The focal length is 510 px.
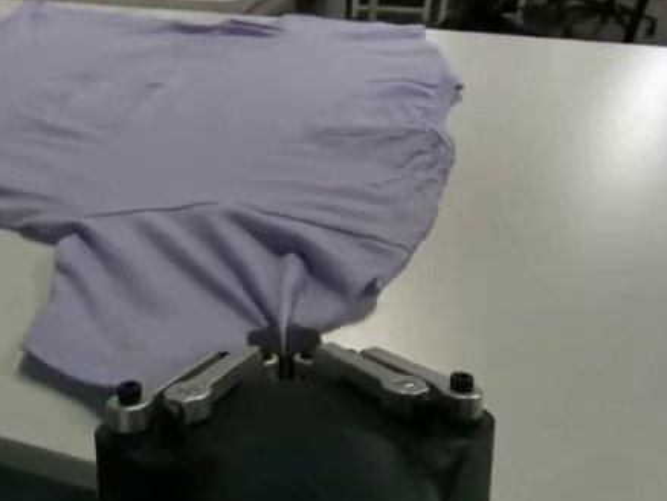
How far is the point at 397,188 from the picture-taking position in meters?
0.33

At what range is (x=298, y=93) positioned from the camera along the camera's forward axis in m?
0.45

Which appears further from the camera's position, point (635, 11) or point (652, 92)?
point (635, 11)

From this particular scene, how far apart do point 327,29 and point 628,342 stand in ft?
1.60

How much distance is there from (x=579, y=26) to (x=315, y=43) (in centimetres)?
350.1

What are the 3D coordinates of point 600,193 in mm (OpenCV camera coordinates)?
(174, -37, 344)

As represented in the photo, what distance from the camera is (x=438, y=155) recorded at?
14.63 inches

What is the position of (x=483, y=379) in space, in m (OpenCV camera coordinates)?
(0.064, 0.056, 0.222)

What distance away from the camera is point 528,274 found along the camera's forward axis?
277 mm

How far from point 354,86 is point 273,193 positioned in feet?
0.63

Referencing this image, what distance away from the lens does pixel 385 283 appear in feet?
0.87

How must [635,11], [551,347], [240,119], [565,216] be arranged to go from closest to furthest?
[551,347]
[565,216]
[240,119]
[635,11]

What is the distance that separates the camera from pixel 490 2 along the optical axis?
2.17 m

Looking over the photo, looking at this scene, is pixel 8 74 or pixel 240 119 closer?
pixel 240 119

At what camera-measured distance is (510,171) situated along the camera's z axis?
14.23 inches

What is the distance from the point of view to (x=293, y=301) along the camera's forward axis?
0.27 meters

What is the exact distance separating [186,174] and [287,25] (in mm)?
355
